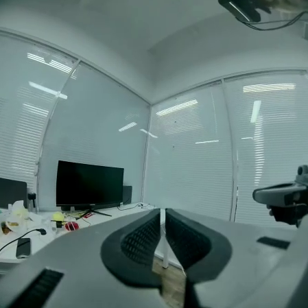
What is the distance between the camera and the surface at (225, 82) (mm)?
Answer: Around 1001 mm
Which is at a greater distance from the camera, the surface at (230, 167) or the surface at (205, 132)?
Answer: The surface at (205, 132)
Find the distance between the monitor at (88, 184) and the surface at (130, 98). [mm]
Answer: Around 1309 mm
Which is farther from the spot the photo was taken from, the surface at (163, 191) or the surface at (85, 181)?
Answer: The surface at (163, 191)
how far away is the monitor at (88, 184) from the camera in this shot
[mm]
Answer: Around 824 mm
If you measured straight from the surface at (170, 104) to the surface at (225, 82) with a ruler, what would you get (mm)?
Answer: Around 831 mm
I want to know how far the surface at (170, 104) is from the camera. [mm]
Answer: Around 1508 mm
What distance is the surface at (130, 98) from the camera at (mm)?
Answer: Around 1471 mm
